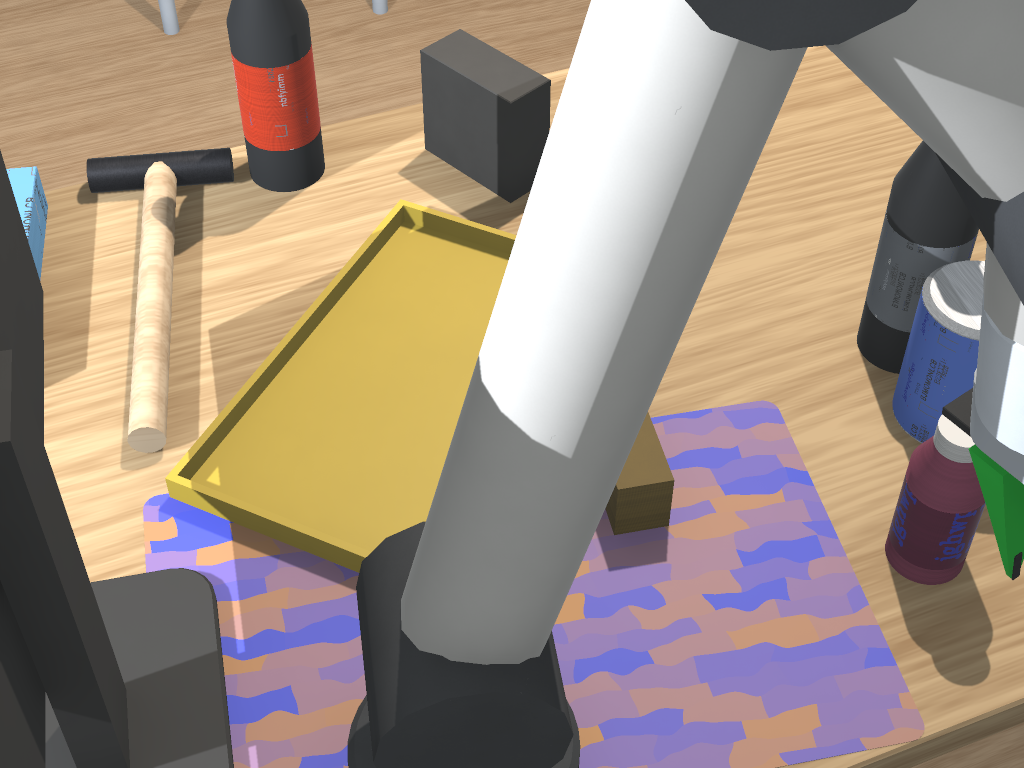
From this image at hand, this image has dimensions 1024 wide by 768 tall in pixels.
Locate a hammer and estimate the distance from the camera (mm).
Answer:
(155, 269), 1069 mm

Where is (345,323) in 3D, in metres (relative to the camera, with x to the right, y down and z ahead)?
(-0.119, -0.043, 1.062)

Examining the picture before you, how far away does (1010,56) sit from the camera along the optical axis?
479mm

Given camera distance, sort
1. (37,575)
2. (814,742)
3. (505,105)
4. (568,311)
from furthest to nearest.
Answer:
(505,105), (814,742), (37,575), (568,311)

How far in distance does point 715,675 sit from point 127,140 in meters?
1.863

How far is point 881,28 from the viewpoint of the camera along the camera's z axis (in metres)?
0.466

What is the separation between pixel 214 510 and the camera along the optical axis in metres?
0.940

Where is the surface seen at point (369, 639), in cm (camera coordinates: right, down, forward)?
(-6.9, 12.4, 72.1)

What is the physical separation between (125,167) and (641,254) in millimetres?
737

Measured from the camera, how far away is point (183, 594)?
88.8 cm

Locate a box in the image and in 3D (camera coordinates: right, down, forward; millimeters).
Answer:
[484, 113], at (-21, -205, 1124)

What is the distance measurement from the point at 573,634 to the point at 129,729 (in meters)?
0.258

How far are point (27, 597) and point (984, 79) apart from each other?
18.46 inches

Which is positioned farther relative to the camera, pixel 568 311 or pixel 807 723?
pixel 807 723

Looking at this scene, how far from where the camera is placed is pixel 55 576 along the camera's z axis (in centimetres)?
67.7

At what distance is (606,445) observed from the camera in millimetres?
585

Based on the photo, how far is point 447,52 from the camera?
1139mm

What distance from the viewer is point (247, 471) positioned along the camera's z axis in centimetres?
96.5

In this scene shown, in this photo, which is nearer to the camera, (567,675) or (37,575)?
(37,575)
